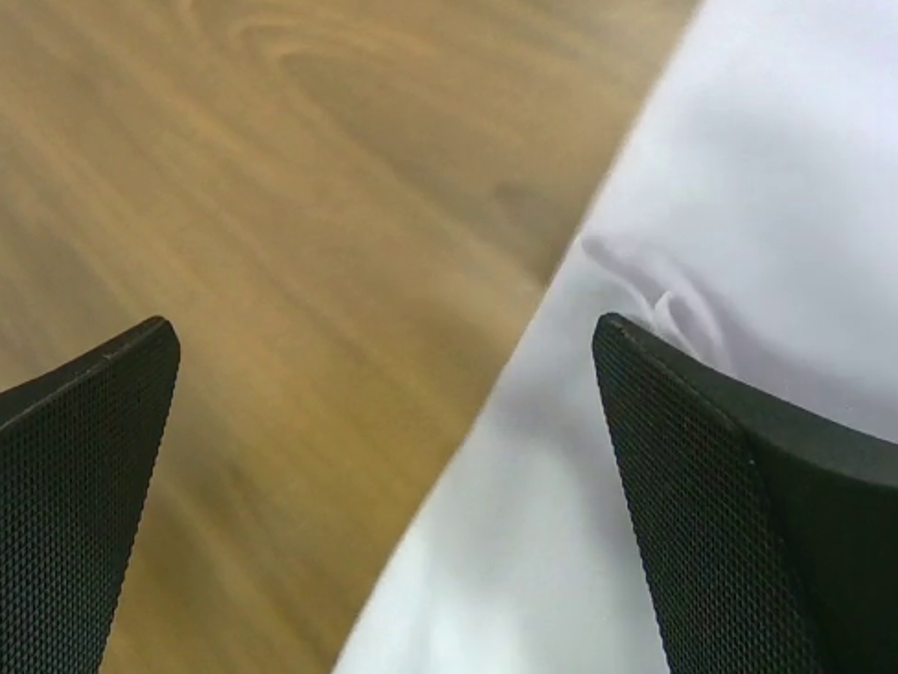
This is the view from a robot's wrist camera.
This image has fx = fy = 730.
Compute the lateral displacement of the white cloth located at x=792, y=218 from the center of the fingertips.
(A) left 8.4 cm
(B) right 8.4 cm
(B)
What forward distance along the approach axis separates the fingertips from the white cloth located at x=792, y=218?
1.5 cm.
